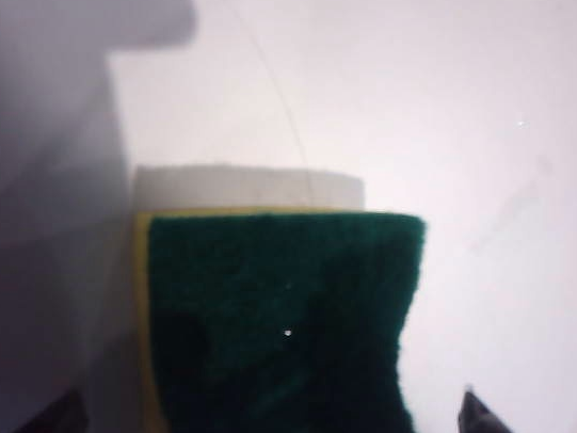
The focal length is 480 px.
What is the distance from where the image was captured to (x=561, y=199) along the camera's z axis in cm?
19.5

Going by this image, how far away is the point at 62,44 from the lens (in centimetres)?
11.0

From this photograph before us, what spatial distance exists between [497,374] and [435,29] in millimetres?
125

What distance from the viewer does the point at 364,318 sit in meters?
0.144

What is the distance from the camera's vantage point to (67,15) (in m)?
0.111

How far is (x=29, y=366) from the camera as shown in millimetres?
104

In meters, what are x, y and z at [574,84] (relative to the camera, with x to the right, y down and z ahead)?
(0.122, -0.057, 0.202)

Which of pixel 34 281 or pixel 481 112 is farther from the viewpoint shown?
pixel 481 112

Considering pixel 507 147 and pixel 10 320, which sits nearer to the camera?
pixel 10 320

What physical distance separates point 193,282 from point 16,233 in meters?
0.039

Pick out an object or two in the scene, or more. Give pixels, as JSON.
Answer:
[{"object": "sponge", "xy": [282, 331]}]

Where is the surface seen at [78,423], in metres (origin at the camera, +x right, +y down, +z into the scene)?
(-0.040, 0.040, 0.096)

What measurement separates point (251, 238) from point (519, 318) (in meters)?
0.115

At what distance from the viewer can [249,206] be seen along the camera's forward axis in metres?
0.129

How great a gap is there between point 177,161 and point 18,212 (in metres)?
0.035

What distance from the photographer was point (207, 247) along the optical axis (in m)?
0.122

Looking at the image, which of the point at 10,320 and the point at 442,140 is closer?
the point at 10,320

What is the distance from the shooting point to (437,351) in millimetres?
159
